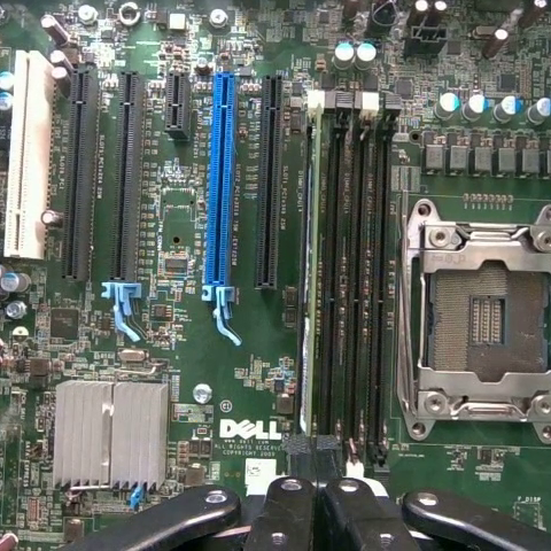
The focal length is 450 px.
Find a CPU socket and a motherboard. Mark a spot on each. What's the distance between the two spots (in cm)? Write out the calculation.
CPU socket: at (489, 299), depth ≈ 19.5 cm
Motherboard: at (270, 229), depth ≈ 19.5 cm
Gap in the image plane ≈ 10.0 cm
Depth gap = 19.5 - 19.5 = 0.0 cm
Straight-line distance = sqrt(gap in the image plane^2 + depth gap^2) = sqrt(10.0^2 + 0.0^2) = 10.0 cm
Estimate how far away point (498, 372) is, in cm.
19.4
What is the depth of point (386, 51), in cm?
20.2
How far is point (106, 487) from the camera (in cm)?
19.0
